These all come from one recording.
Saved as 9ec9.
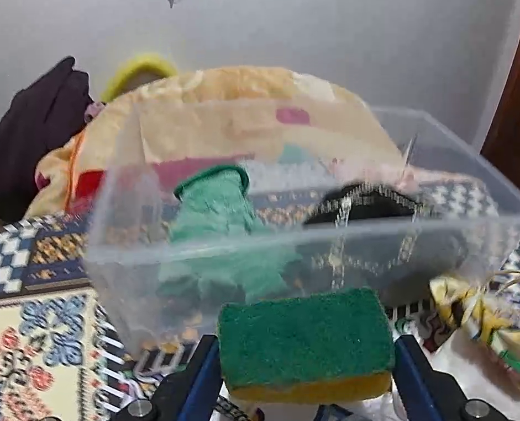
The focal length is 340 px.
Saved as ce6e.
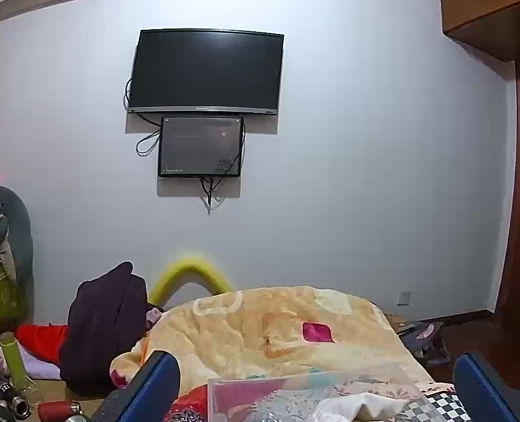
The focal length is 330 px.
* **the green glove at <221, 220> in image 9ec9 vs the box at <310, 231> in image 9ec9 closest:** the box
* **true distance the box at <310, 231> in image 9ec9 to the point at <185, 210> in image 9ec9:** 4 inches
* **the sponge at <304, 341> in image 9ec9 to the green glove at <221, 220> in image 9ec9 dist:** 4 inches
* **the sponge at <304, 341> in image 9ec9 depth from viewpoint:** 4 inches
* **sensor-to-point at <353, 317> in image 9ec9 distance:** 4 inches
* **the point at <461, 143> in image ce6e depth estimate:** 73 inches
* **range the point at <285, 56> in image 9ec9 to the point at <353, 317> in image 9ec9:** 63 inches
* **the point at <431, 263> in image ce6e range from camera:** 75 inches
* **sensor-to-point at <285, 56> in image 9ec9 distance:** 59 inches
